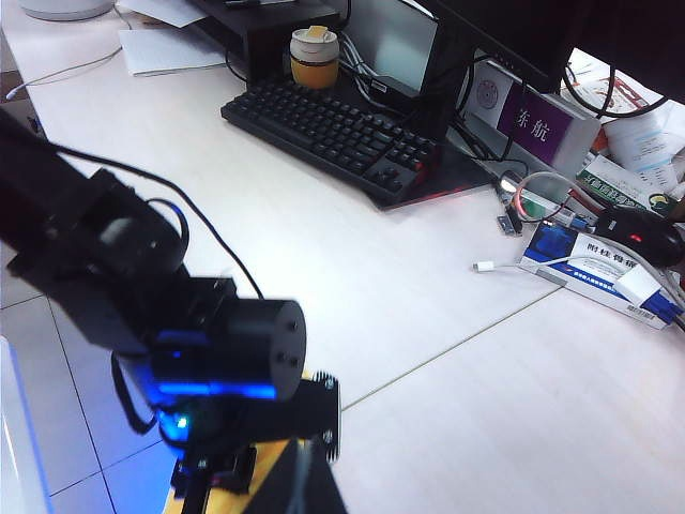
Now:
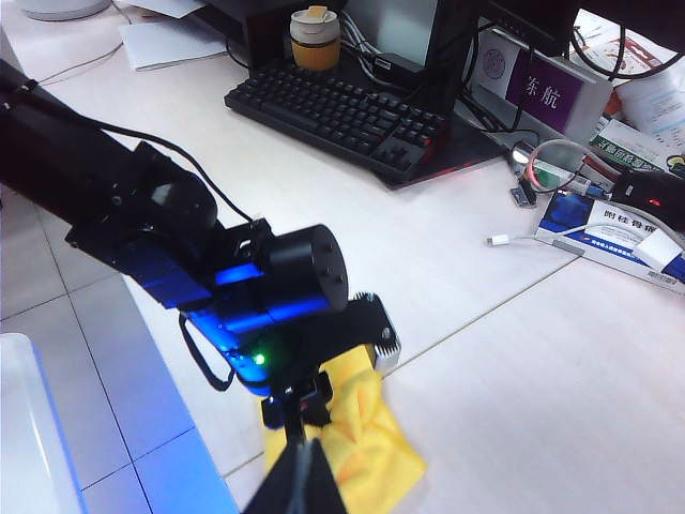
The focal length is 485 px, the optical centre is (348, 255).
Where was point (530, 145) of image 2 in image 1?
[518, 175]
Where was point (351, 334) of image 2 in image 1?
moved
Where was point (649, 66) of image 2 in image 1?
[636, 106]
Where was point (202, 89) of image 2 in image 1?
[199, 99]
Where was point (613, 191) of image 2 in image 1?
[597, 224]
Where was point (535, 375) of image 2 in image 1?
[514, 402]
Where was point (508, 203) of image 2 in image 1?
[495, 231]
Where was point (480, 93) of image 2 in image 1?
[472, 122]
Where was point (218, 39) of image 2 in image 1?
[218, 50]
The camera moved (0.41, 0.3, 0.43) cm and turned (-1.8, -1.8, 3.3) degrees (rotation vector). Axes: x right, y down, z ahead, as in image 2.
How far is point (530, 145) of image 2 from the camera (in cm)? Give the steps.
In image 1: (518, 175)
Lens distortion: small
With the camera's turn undone = (518, 175) rotated by (1.8, 1.8, -3.3) degrees = (531, 148)
Shift in y = 148 - 145 = 3 px, too small to triangulate
Depth by eye ≈ 74.2 cm
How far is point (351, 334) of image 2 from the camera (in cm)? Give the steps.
In image 1: it moved, so can't triangulate
Depth by eye ≈ 37.5 cm
